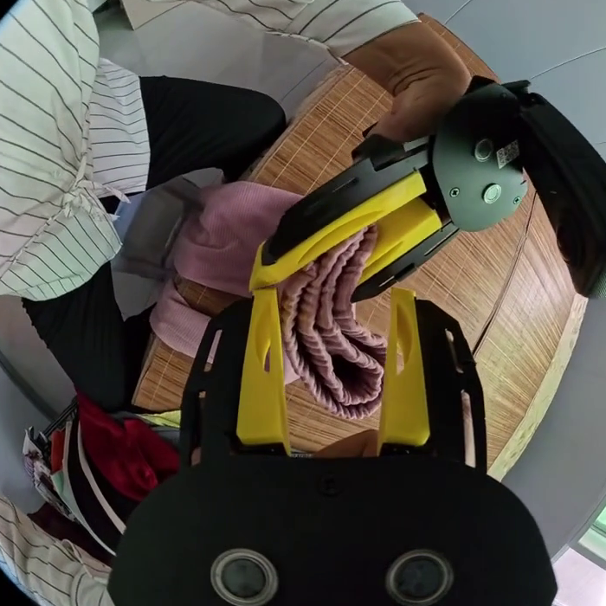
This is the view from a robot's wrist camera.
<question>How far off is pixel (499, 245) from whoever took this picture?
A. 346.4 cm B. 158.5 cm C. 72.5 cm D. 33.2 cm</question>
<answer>C</answer>
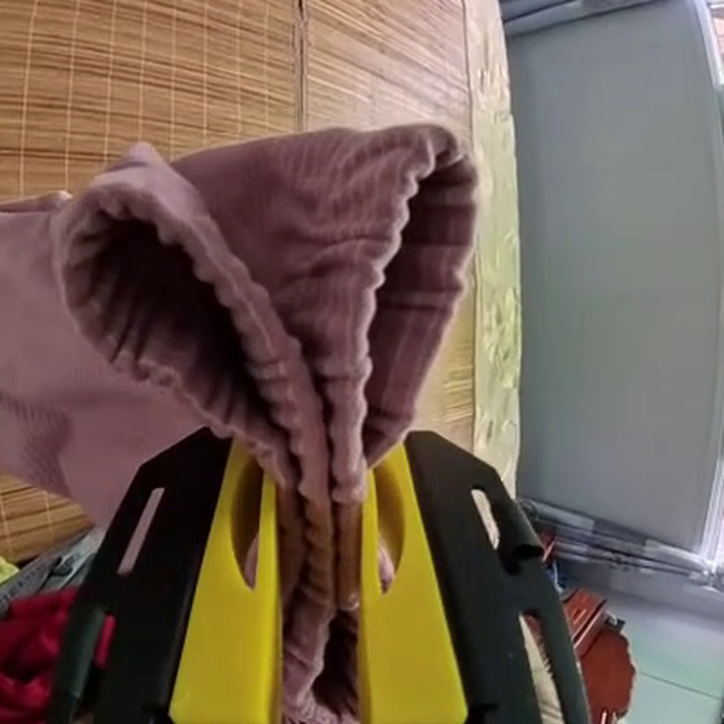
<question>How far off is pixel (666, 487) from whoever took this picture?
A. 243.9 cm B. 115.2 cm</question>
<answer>A</answer>
